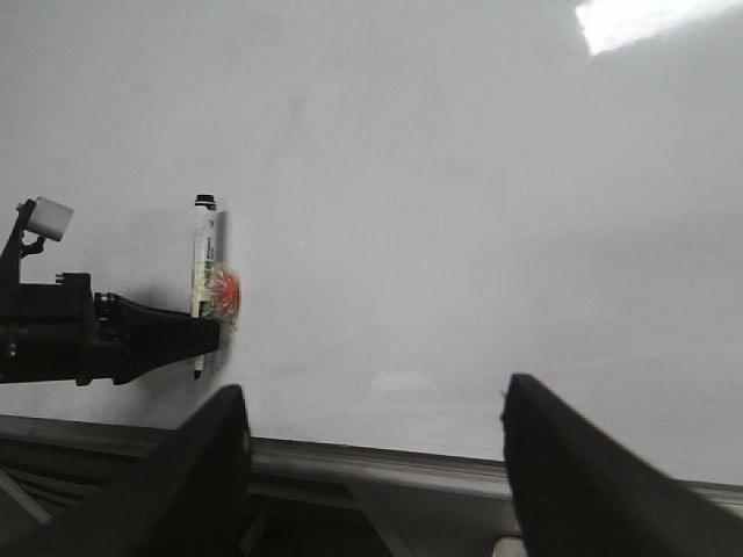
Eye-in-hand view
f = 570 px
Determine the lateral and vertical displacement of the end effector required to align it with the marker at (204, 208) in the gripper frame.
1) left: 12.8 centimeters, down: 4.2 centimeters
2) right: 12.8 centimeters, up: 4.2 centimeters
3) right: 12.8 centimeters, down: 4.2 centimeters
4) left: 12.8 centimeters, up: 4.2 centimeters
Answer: 1)
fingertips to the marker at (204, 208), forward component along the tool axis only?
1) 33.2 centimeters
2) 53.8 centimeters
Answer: 1)
